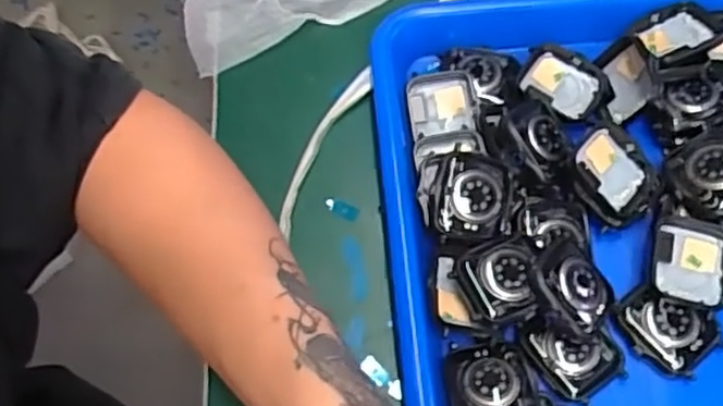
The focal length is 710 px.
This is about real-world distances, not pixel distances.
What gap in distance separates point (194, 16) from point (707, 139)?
291 millimetres

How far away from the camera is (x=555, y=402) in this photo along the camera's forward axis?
316mm

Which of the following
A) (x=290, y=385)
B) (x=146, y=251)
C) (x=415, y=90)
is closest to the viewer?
(x=290, y=385)

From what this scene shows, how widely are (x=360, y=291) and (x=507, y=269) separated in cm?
7.9

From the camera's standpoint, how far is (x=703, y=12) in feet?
1.27

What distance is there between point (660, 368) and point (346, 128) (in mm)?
204

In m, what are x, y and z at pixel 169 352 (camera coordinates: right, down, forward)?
(-0.315, 0.245, 1.148)

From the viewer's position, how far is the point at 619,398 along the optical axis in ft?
1.04

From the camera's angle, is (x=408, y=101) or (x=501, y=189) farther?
(x=408, y=101)

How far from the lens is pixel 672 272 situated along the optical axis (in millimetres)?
332

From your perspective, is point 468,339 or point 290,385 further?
point 468,339

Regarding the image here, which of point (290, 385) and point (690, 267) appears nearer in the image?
point (290, 385)

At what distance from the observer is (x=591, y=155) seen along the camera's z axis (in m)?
0.35

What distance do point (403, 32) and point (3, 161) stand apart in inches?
8.30

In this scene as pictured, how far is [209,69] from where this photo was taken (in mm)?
417

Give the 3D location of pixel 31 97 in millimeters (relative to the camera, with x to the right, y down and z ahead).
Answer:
(-147, -47, 317)

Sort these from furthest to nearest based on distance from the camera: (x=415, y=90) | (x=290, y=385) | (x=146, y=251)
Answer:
(x=415, y=90)
(x=146, y=251)
(x=290, y=385)

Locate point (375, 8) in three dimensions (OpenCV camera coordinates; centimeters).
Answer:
(0.8, -11.7, 43.0)

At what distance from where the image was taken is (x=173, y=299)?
0.999 ft

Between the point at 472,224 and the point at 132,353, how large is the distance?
942 millimetres

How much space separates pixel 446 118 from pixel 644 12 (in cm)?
12.5

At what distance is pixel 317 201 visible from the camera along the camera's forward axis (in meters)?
0.38

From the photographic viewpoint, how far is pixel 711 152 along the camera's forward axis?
1.123 ft
